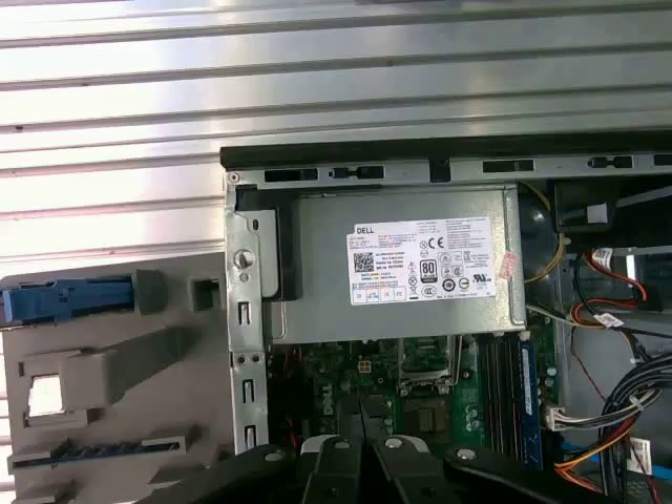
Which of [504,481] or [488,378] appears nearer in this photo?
[504,481]

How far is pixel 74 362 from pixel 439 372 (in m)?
0.268

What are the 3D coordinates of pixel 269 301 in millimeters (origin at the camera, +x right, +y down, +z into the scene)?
(-32, 23, 209)

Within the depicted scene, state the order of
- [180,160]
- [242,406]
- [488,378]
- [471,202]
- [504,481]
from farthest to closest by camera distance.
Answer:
[180,160] > [488,378] > [471,202] > [242,406] > [504,481]

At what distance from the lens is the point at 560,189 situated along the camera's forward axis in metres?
0.224

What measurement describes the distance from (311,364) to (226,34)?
1.028ft

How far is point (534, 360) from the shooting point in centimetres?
33.1

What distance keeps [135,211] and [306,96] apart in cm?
18.9

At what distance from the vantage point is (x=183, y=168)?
0.381 meters

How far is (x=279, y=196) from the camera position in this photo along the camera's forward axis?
8.31 inches

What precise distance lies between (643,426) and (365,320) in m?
0.327

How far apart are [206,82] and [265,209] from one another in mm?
239

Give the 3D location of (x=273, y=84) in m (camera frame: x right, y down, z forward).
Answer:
(-0.056, -0.160, 0.386)

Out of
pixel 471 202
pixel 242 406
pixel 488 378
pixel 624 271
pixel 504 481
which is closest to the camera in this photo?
pixel 504 481

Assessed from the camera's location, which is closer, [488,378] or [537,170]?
[537,170]

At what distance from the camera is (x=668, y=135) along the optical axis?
0.213 m

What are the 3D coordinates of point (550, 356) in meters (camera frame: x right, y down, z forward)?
(0.190, 0.087, 0.362)

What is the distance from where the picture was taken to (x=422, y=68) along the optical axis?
389 millimetres

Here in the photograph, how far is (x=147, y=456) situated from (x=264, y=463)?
293 mm

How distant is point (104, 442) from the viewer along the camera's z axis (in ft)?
1.181

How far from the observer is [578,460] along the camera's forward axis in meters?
0.319

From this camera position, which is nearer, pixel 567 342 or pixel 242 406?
pixel 242 406

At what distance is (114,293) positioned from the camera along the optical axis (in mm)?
307
